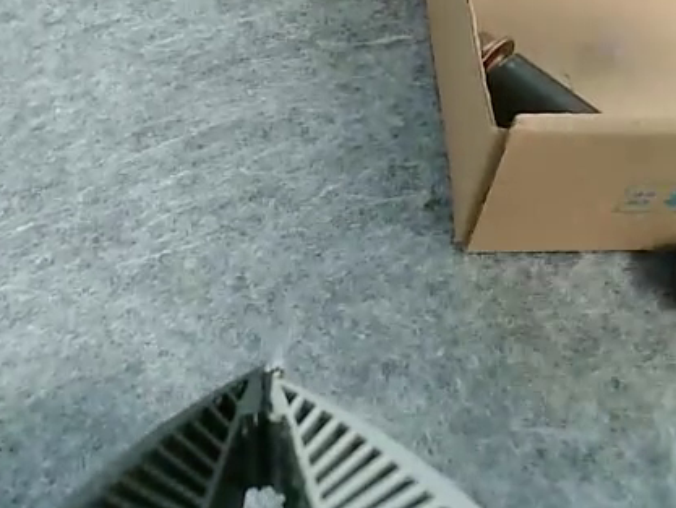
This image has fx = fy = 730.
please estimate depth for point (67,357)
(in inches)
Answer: approx. 7.4 inches
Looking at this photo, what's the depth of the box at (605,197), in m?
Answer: approx. 0.179 metres
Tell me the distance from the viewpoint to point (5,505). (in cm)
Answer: approx. 16.9 centimetres
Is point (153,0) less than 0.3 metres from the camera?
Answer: yes
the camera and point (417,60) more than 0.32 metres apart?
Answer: no
